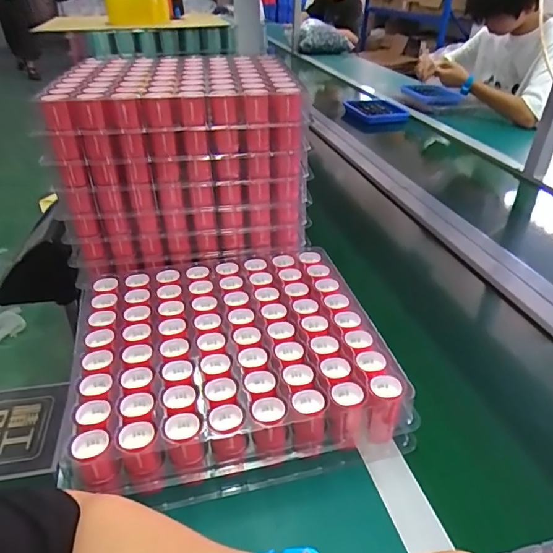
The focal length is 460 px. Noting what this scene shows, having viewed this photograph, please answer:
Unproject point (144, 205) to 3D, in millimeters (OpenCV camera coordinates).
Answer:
(-176, -94, 613)

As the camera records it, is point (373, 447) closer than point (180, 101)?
Yes

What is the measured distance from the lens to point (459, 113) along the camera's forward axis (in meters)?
1.522

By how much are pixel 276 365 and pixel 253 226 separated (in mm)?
229

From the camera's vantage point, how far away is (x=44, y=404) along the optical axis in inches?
48.79

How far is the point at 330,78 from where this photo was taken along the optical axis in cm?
248.1

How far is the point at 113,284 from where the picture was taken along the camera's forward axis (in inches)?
23.21

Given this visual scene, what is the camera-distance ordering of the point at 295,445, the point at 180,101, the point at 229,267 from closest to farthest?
the point at 295,445 → the point at 180,101 → the point at 229,267

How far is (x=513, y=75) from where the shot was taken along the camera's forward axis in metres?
1.503

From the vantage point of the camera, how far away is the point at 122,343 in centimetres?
50.9

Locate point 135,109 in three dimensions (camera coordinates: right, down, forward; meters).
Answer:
(-0.173, -0.205, 0.565)

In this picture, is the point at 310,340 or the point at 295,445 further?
the point at 310,340

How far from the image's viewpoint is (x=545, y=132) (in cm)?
101.9

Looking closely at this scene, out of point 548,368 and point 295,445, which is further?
point 548,368

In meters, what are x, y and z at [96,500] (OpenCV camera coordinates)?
(-0.132, 0.164, 0.337)

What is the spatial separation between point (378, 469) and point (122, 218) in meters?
0.430

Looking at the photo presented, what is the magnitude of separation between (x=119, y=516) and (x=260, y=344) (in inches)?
8.90

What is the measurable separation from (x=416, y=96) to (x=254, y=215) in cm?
111.2

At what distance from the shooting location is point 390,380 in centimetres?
46.6

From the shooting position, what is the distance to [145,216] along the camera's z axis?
23.76 inches

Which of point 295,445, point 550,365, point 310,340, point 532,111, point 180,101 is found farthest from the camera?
point 532,111

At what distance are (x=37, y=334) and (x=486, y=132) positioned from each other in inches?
66.98

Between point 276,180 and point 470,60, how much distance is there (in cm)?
139.8
